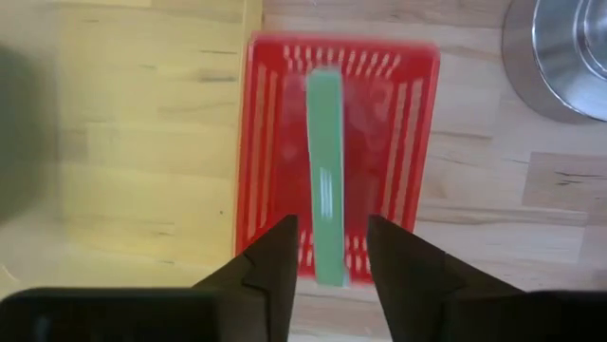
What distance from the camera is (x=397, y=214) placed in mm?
207

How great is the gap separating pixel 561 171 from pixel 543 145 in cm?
2.5

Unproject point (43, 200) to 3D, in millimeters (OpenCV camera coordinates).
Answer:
(-234, 25, 274)

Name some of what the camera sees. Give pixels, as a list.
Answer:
- green-striped packet (325, 176)

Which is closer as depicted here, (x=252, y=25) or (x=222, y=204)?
(x=252, y=25)

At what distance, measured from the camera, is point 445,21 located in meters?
0.228

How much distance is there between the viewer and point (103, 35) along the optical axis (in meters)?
0.248

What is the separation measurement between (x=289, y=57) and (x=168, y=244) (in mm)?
192

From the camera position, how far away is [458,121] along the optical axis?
23.8cm

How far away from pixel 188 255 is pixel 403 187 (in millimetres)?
193

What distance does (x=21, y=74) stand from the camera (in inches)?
10.07

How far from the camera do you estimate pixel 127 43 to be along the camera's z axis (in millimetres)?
247

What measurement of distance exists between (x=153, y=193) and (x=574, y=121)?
1.125ft

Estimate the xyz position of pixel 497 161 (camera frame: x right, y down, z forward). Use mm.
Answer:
(152, -9, 241)

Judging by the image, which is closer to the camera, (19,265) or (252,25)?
(252,25)

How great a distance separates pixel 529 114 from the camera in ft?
0.766

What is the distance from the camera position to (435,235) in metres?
0.253

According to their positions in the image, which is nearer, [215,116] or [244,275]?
[244,275]
